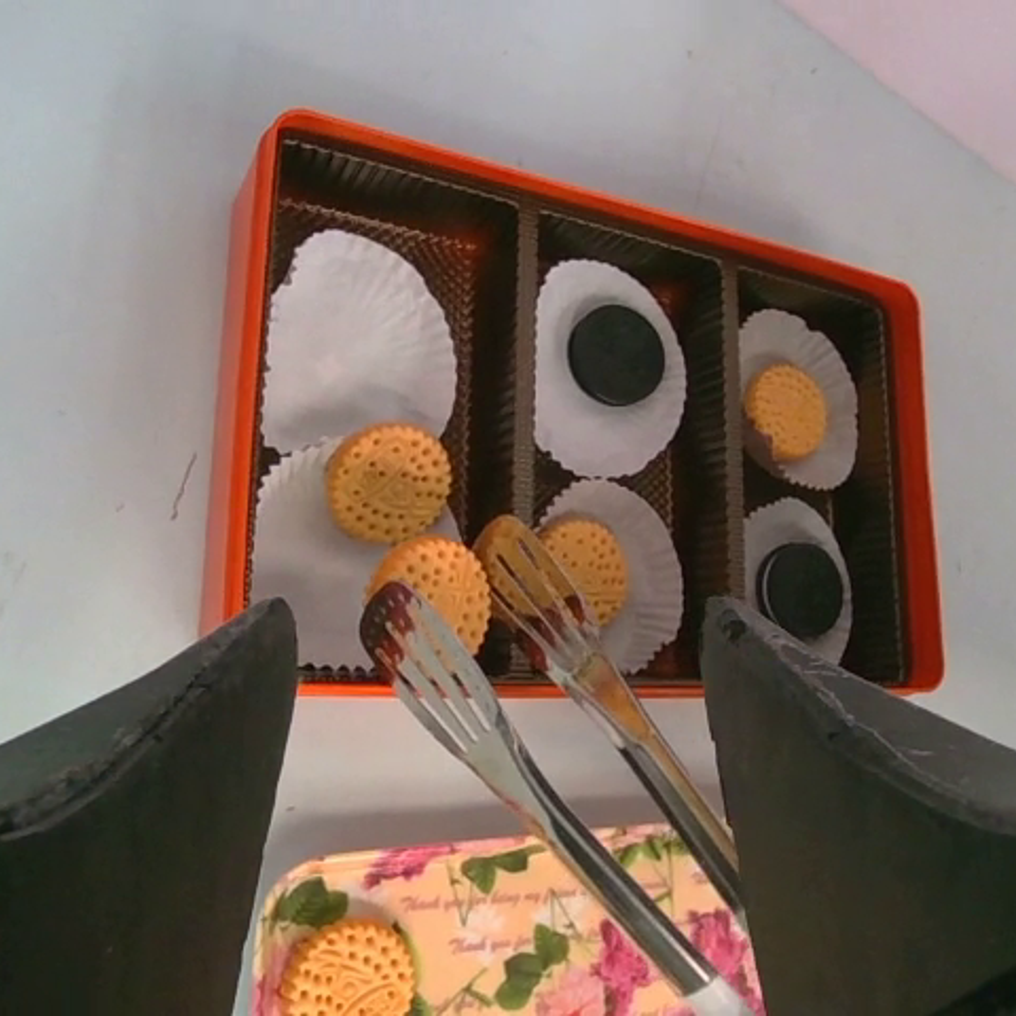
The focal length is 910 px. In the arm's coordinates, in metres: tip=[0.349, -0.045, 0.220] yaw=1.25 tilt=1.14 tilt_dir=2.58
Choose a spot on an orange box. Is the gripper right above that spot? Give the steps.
Orange box: pixel (341, 174)
Where the gripper would land: (238, 664)
Gap right in the picture ≈ 0.025 m
Gap up in the picture ≈ 0.189 m
Picture right, in the arm's axes = (cos(yaw), sin(yaw)) = (cos(1.25), sin(1.25)) = (0.315, 0.949)
Picture up, in the arm's axes = (-sin(yaw), cos(yaw)) = (-0.949, 0.315)
Move = gap right * picture right + gap up * picture up = 0.025 * (0.315, 0.949) + 0.189 * (-0.949, 0.315) = (-0.171, 0.083) m
Goal = tip + move = (0.349, -0.045) + (-0.171, 0.083) = (0.178, 0.038) m
Distance to move = sqrt((-0.171)^2 + 0.083^2) = 0.190 m
Lined up (within 0.02 m)? 0.190 >= 0.02, so no
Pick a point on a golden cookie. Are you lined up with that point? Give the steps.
Golden cookie: pixel (392, 464)
Where the gripper would land: (238, 664)
Gap right in the picture ≈ 0.049 m
Gap up in the picture ≈ 0.074 m
Picture right, in the arm's axes = (cos(yaw), sin(yaw)) = (cos(1.25), sin(1.25)) = (0.315, 0.949)
Picture up, in the arm's axes = (-sin(yaw), cos(yaw)) = (-0.949, 0.315)
Move = gap right * picture right + gap up * picture up = 0.049 * (0.315, 0.949) + 0.074 * (-0.949, 0.315) = (-0.055, 0.070) m
Goal = tip + move = (0.349, -0.045) + (-0.055, 0.070) = (0.294, 0.025) m
Distance to move = sqrt((-0.055)^2 + 0.070^2) = 0.089 m
Lined up (within 0.02 m)? 0.089 >= 0.02, so no
